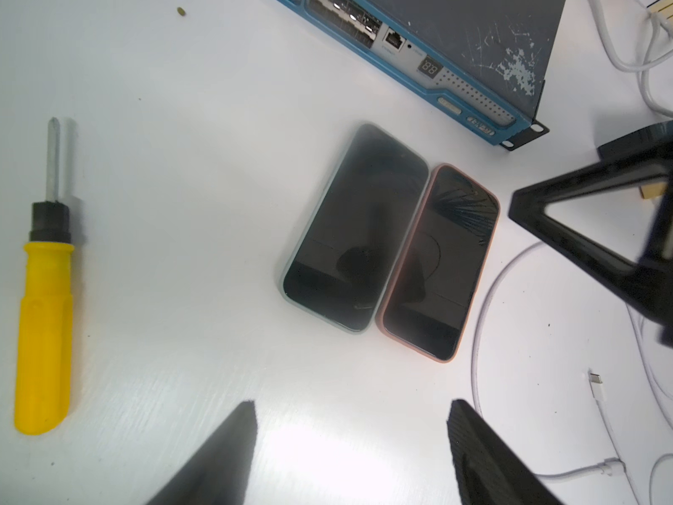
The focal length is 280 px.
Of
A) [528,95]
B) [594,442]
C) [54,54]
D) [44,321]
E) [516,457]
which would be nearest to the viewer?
[516,457]

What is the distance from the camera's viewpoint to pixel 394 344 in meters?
0.222

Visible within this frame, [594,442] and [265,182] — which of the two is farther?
[594,442]

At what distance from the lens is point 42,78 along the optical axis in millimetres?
182

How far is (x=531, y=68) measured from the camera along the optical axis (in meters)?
0.237

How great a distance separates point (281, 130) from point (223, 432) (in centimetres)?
19.3

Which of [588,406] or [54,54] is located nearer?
[54,54]

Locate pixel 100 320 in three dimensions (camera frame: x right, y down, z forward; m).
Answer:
(-0.139, 0.038, 0.176)

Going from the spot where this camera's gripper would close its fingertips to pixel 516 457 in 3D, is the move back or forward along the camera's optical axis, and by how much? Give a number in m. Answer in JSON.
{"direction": "back", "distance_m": 0.029}

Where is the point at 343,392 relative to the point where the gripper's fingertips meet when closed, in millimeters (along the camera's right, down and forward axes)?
(0, 46, 111)

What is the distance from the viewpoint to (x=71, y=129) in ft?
0.601

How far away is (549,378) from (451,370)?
11.1 centimetres

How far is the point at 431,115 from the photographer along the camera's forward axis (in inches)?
10.18

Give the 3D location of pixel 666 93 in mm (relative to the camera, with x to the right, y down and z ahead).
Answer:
(467, -210, 371)

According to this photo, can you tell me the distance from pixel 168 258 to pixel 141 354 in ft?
0.186

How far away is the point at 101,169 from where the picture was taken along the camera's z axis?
0.606ft

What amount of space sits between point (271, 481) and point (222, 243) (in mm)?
150

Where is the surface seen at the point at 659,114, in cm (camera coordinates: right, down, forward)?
(44.3, -17.7, 36.1)

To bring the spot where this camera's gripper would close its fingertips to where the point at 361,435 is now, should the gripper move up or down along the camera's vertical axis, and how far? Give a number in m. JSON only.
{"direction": "down", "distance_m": 0.075}

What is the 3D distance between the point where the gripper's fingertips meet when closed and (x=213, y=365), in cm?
12.5

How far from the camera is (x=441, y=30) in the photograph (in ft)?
0.706

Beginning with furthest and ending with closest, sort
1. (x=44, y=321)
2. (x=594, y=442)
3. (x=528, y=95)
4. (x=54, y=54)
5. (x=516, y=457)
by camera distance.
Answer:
(x=594, y=442) → (x=528, y=95) → (x=54, y=54) → (x=44, y=321) → (x=516, y=457)

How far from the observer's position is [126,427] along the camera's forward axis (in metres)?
0.172

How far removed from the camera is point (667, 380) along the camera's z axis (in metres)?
0.301

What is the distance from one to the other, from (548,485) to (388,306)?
0.218 metres

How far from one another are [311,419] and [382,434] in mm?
56

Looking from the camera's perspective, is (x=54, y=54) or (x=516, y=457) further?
(x=54, y=54)
